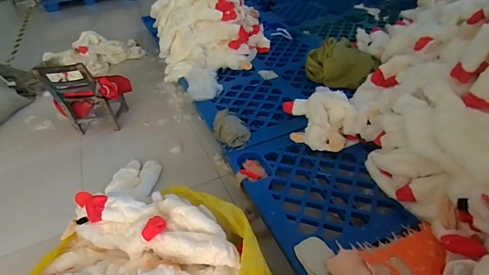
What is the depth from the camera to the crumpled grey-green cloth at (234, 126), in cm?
148.6
